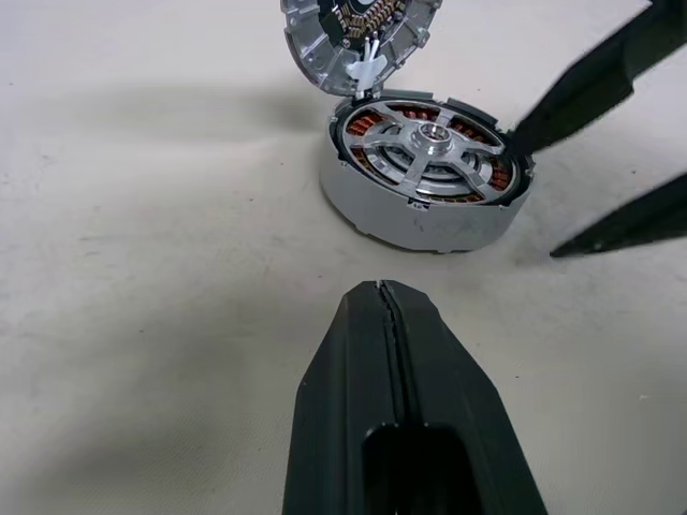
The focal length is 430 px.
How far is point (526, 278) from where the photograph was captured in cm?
17.2

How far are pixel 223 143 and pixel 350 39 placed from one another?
0.248 feet

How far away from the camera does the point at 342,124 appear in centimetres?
18.5

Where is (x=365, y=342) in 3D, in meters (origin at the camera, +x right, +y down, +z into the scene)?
(0.004, 0.014, 0.070)

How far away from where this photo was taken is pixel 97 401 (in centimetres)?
11.5

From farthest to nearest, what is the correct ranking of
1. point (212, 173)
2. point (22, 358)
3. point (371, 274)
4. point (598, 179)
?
point (598, 179) → point (212, 173) → point (371, 274) → point (22, 358)

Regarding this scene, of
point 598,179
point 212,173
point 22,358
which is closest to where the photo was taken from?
point 22,358

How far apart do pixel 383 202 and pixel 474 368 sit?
0.100m

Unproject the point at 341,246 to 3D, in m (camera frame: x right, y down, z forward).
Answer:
(0.000, -0.005, 0.169)

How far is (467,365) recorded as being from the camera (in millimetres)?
68

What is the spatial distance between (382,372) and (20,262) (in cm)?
13.9

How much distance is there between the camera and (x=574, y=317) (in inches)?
6.31

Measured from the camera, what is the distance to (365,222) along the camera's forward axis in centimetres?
16.9

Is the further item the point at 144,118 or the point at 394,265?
the point at 144,118

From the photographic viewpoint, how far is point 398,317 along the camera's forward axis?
76mm

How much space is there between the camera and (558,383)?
13.9 cm

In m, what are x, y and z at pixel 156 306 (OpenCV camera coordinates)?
(-0.061, 0.016, 0.138)

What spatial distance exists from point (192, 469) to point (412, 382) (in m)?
0.074

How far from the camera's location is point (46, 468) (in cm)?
10.3

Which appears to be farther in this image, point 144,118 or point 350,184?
point 144,118

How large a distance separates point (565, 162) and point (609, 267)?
8.1 cm

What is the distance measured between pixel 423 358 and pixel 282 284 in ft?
0.302

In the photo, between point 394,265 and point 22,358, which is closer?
point 22,358
